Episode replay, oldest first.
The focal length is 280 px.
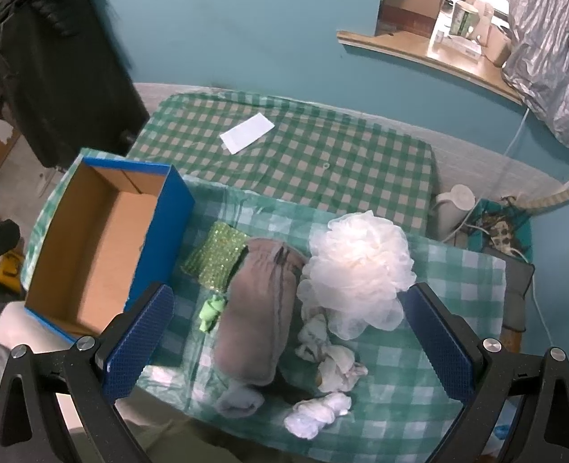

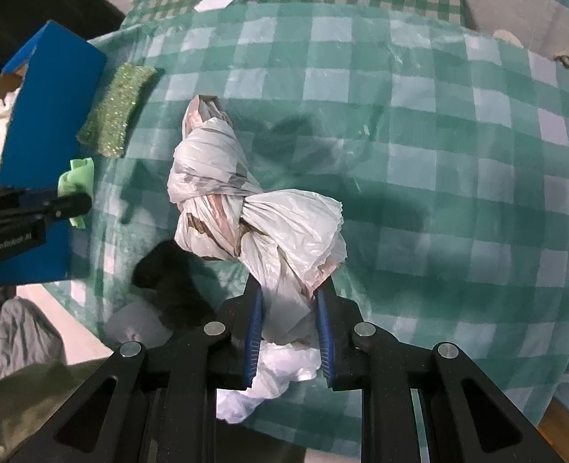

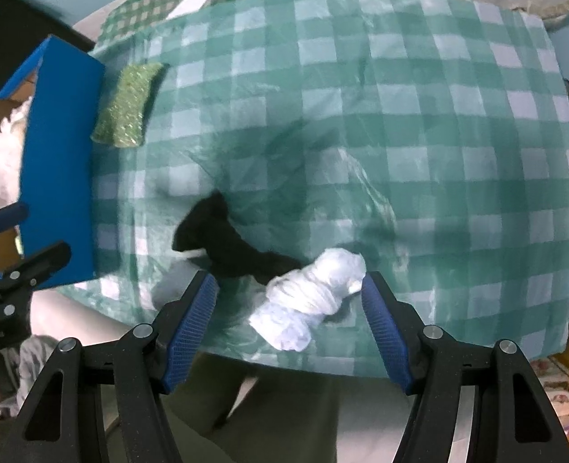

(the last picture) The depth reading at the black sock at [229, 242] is 0.214 m.
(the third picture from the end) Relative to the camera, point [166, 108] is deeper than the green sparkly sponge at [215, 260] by 0.620 m.
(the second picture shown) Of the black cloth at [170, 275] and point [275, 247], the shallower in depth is point [275, 247].
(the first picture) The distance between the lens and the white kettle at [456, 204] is 0.934 m.
